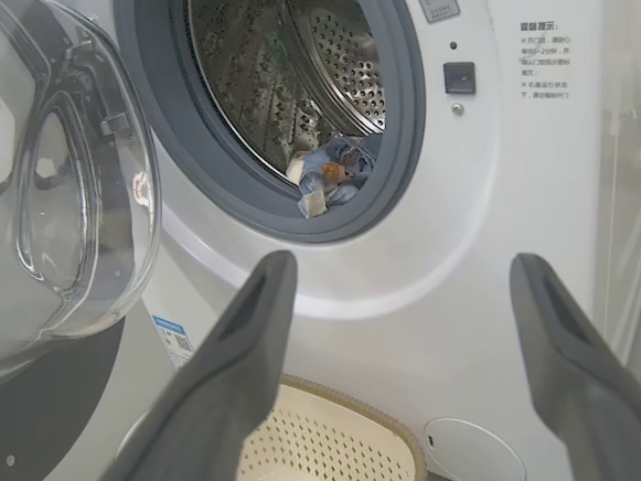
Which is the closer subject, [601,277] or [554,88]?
[554,88]

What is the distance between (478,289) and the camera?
42.6 cm

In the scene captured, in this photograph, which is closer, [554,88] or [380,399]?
[554,88]

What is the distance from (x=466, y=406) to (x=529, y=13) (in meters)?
0.361

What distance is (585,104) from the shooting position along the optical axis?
0.307m

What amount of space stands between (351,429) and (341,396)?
3.9 centimetres

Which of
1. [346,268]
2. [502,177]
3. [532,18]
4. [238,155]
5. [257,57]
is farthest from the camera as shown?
[257,57]

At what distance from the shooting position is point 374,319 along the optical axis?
1.703ft

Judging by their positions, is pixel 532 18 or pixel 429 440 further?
pixel 429 440

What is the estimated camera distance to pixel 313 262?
56.1cm

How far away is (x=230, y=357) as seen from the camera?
83mm

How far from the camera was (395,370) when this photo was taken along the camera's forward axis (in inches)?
21.33

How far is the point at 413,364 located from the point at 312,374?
15.2 centimetres

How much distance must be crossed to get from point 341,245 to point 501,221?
0.609 feet

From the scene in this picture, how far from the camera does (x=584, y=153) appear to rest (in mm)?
322

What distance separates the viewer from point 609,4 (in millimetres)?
281

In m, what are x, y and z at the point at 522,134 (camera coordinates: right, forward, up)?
(0.132, 0.339, 0.070)

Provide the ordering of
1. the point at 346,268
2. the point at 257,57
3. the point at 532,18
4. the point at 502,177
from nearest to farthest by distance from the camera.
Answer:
the point at 532,18, the point at 502,177, the point at 346,268, the point at 257,57

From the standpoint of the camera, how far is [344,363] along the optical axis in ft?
1.923

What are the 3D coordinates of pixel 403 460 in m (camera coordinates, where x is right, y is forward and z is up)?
(0.081, 0.533, -0.218)

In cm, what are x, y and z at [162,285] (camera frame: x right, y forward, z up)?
(-20.1, 72.2, -5.7)

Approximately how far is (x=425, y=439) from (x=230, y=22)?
595 mm

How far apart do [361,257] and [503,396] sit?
182 millimetres
